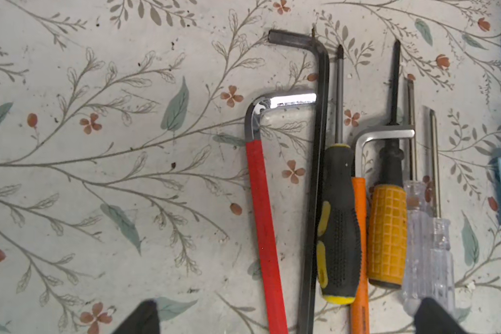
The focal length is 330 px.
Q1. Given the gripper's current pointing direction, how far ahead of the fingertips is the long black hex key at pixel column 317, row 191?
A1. 107 millimeters

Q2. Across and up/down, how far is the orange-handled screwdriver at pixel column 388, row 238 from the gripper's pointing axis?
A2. right 61 millimeters, down 52 millimeters

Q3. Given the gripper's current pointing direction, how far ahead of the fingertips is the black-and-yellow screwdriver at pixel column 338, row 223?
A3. 83 millimeters

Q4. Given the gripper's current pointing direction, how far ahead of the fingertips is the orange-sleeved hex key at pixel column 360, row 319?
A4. 63 millimeters

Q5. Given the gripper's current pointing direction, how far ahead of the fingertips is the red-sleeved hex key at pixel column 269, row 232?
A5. 88 millimeters

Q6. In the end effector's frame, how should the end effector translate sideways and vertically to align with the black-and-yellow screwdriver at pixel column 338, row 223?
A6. right 31 millimeters, down 40 millimeters

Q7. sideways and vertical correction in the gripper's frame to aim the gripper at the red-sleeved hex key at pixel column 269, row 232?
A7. left 8 millimeters, down 50 millimeters

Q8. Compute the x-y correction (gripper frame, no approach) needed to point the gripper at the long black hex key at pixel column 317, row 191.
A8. right 21 millimeters, down 37 millimeters

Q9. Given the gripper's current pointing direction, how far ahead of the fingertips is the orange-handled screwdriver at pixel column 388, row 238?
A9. 84 millimeters

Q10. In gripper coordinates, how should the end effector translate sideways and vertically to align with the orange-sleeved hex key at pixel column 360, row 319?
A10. right 44 millimeters, down 90 millimeters

